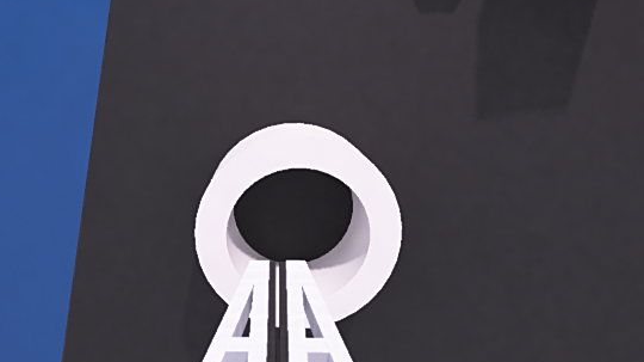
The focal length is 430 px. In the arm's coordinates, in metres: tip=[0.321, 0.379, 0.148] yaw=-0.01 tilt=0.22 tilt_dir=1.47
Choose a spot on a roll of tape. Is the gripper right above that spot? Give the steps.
Roll of tape: at (333, 270)
Where the gripper would land: (274, 169)
Error right in the picture ≈ 0.036 m
Error up in the picture ≈ -0.067 m
Picture right, in the arm's axes = (cos(yaw), sin(yaw)) = (cos(-0.01), sin(-0.01)) = (1.000, -0.010)
Picture up, in the arm's axes = (-sin(yaw), cos(yaw)) = (0.010, 1.000)
Move = error right * picture right + error up * picture up = 0.036 * (1.000, -0.010) + (-0.067) * (0.010, 1.000) = (0.035, -0.067) m
Target = tip + move = (0.321, 0.379) + (0.035, -0.067) = (0.356, 0.312) m
Length of the move = sqrt(0.035^2 + (-0.067)^2) = 0.076 m
Lined up (within 0.02 m)? 0.076 >= 0.02, so no
